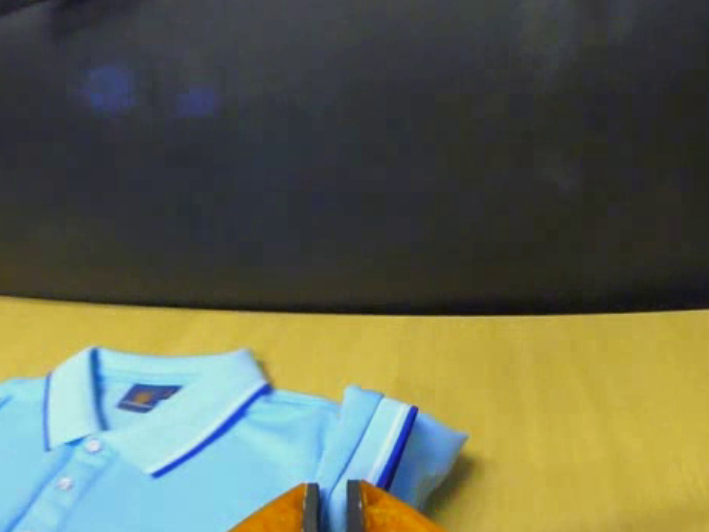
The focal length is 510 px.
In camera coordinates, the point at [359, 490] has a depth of 12.8 centimetres.
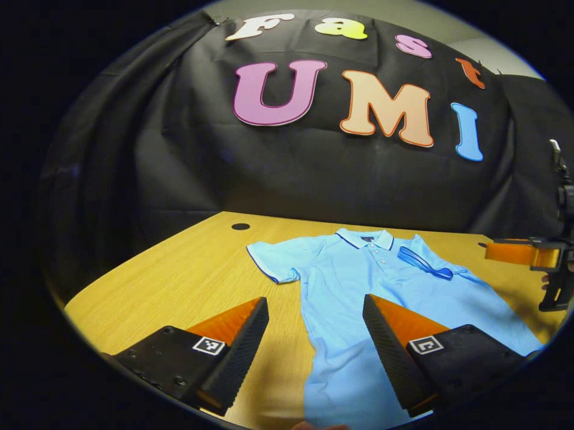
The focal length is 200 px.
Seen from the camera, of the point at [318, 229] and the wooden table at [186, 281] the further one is the point at [318, 229].
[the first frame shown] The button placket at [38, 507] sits 20.2 centimetres from the camera.
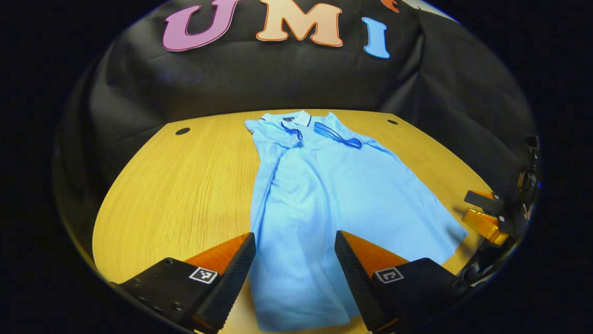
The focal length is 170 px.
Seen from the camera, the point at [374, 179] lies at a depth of 27.7 centimetres.
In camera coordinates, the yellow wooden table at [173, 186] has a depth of 23.9 centimetres.
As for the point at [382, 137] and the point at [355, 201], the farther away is the point at [382, 137].
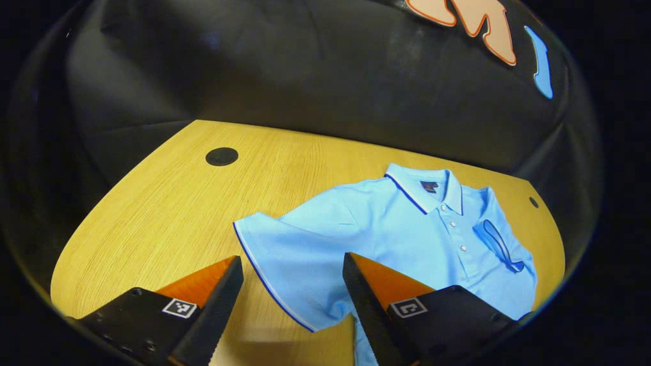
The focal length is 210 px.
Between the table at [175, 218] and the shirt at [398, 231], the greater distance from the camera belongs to the shirt.
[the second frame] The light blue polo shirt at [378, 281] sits 26.1 centimetres from the camera.
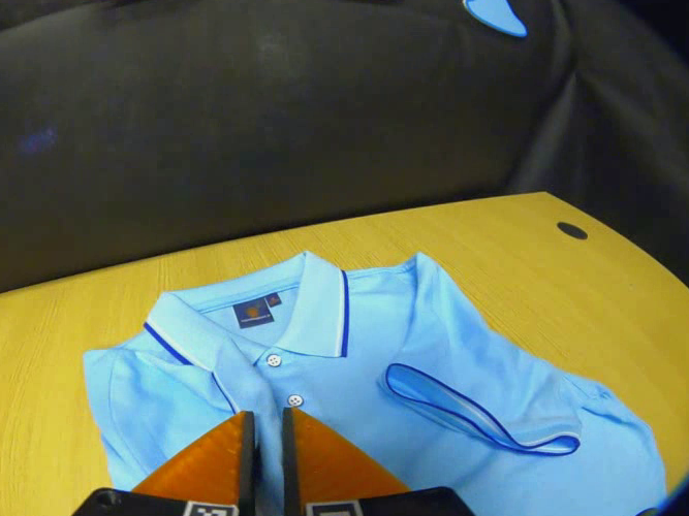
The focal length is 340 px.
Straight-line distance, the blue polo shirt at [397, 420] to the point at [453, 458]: 4.3 centimetres.
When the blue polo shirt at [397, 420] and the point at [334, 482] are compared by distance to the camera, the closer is the point at [334, 482].
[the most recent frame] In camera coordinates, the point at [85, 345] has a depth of 18.6 centimetres.
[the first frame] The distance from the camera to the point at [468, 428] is 26.2 centimetres.
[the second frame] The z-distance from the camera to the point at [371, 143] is 50.6 centimetres.
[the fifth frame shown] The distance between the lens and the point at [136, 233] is 27.7 centimetres.
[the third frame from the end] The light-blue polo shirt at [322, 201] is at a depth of 23.0 centimetres.
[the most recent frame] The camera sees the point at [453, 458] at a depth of 14.0 centimetres.
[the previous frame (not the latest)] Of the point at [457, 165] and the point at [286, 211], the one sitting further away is the point at [457, 165].
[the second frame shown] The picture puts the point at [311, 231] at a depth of 51.4 centimetres.
